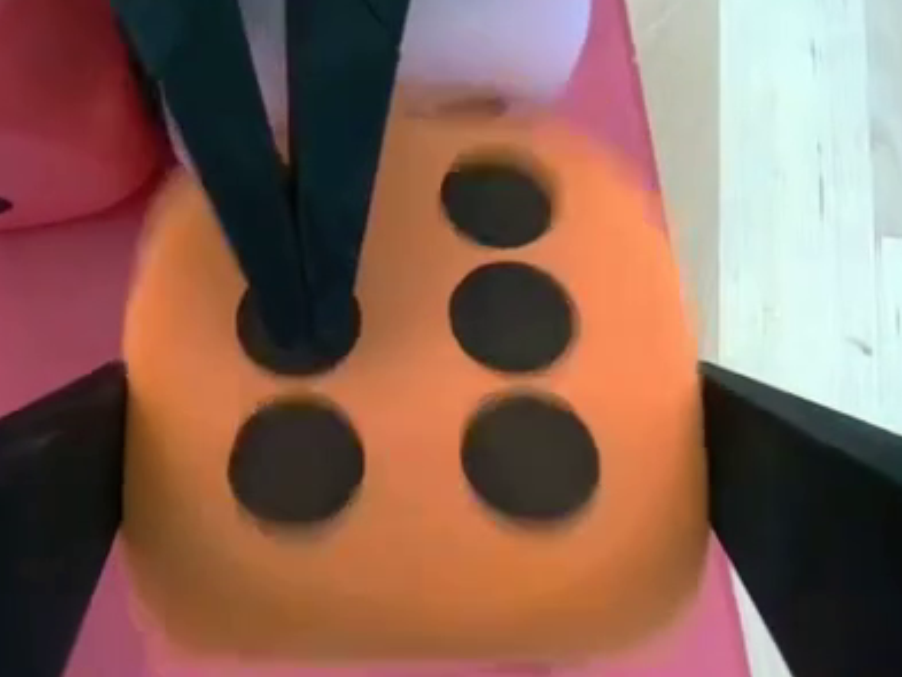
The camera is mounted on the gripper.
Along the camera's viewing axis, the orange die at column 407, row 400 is 0.097 m out.
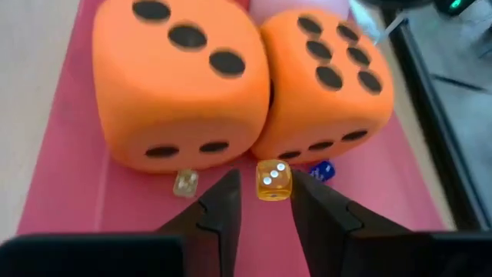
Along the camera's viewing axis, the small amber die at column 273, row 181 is 0.101 m out.
